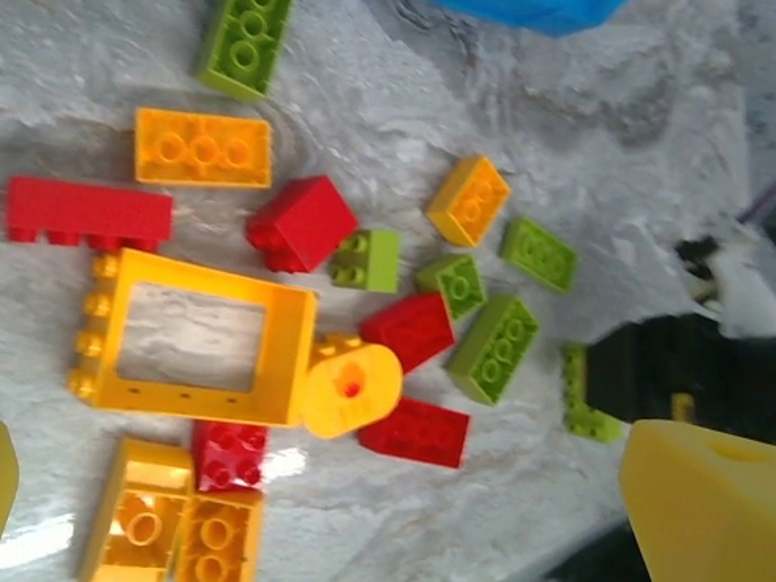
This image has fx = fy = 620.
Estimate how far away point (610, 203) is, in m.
0.483
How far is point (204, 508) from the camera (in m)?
0.281
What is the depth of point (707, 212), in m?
0.565
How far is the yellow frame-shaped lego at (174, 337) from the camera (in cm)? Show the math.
Actual size ≈ 10.0 cm
Endpoints: (87, 324), (308, 358)
Size in the image = √((308 - 87)² + (358 - 324)²) = 224 px
Distance from the camera = focal length × actual size / size in the image = 620 × 10.0 / 224 = 27.7 cm
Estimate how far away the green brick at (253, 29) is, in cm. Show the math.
Actual size ≈ 3.5 cm
Endpoints: (214, 16), (283, 39)
Size in the image = √((283 - 214)² + (39 - 16)²) = 73 px
Distance from the camera = focal length × actual size / size in the image = 620 × 3.5 / 73 = 29.7 cm
